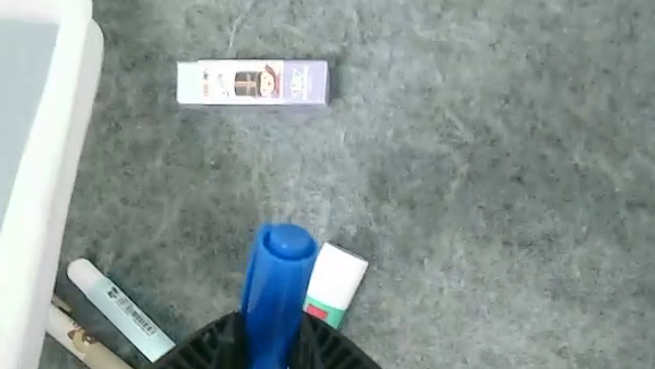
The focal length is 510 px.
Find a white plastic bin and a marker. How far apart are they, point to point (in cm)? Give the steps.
White plastic bin: pixel (15, 41), depth: about 23.7 cm
Marker: pixel (99, 288), depth: about 23.0 cm
Gap in the image plane: about 12.1 cm
Depth gap = 23.7 - 23.0 = 0.7 cm
Total distance = sqrt(gap in the image plane^2 + depth gap^2) = sqrt(12.1^2 + 0.7^2) = 12.1 cm
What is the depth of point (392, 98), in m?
0.213
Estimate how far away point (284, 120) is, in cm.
22.0
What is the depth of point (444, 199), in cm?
21.3
